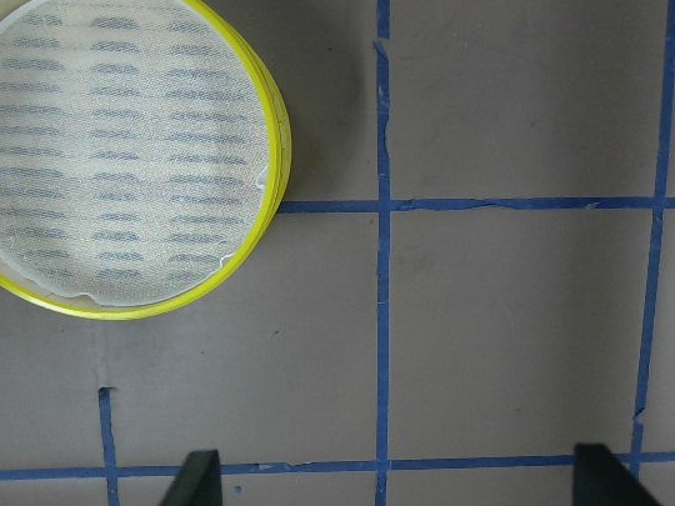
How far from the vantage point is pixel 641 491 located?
0.119 m

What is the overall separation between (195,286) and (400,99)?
0.731 feet

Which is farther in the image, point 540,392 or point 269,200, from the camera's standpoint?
point 540,392

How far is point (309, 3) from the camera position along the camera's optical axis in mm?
460

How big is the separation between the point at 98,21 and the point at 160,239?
145 millimetres

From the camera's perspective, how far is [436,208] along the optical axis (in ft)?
1.611

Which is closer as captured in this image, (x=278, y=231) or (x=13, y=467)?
(x=278, y=231)

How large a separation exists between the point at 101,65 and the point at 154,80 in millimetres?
35

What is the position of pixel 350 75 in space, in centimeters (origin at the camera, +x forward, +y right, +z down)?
(47.1, 1.1, -14.4)

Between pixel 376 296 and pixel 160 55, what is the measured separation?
256 millimetres

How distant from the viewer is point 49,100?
1.261 ft

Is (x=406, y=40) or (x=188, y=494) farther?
(x=406, y=40)

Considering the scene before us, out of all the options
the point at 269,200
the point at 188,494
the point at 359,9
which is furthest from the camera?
the point at 359,9

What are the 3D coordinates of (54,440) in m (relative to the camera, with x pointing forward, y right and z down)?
(0.525, -0.253, 0.168)

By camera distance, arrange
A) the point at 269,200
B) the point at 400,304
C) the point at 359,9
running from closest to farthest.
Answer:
the point at 269,200 < the point at 359,9 < the point at 400,304

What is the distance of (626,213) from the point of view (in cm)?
49.3

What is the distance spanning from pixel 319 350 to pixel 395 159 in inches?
7.03

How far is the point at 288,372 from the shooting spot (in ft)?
1.693

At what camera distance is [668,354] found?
51.7 cm

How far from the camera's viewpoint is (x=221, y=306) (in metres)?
0.505

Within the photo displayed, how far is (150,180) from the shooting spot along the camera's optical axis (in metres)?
0.396

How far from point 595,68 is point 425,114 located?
14.4 centimetres

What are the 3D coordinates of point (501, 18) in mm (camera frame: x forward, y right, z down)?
(464, 132, -189)
